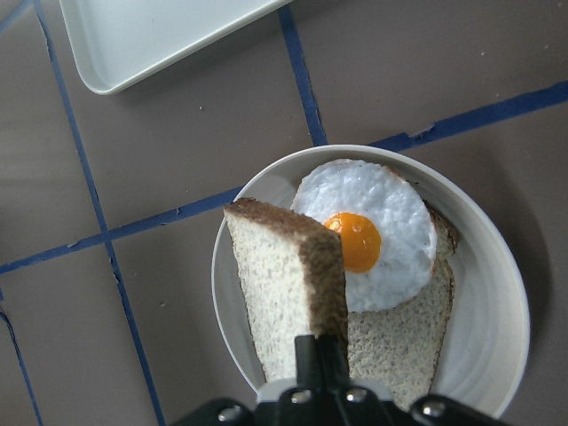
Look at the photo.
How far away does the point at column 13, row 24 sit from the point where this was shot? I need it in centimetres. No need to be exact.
41
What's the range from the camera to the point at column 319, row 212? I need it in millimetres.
249
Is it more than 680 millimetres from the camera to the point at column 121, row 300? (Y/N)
N
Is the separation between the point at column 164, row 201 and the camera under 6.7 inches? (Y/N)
N
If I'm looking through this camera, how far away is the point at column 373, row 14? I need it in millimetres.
241
